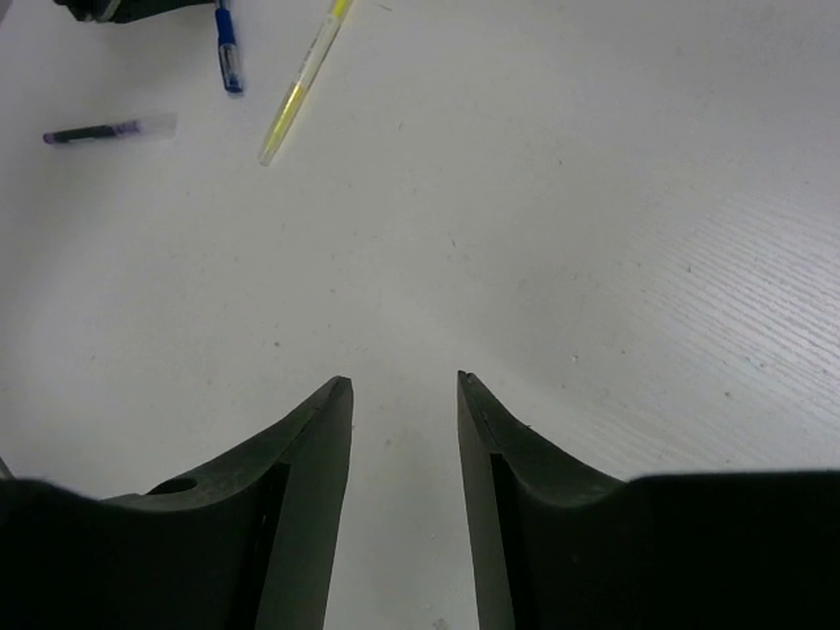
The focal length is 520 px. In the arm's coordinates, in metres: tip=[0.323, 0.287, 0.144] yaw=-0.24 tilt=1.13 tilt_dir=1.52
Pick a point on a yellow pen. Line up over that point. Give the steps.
Yellow pen: at (331, 25)
Where the gripper would land: (504, 405)
Offset right in the image ≈ -0.095 m
Offset up in the image ≈ 0.240 m
Image right, in the arm's axes = (cos(yaw), sin(yaw)) = (cos(-0.24), sin(-0.24)) = (0.971, -0.238)
Image up, in the arm's axes = (-sin(yaw), cos(yaw)) = (0.238, 0.971)
Move = offset right × image right + offset up × image up = -0.095 × (0.971, -0.238) + 0.240 × (0.238, 0.971) = (-0.035, 0.256) m
New position = tip + move = (0.323, 0.287) + (-0.035, 0.256) = (0.288, 0.543) m
Distance to move = √((-0.035)² + 0.256²) = 0.258 m
Lined up before moving (within 0.02 m)? 0.258 ≥ 0.02, so no
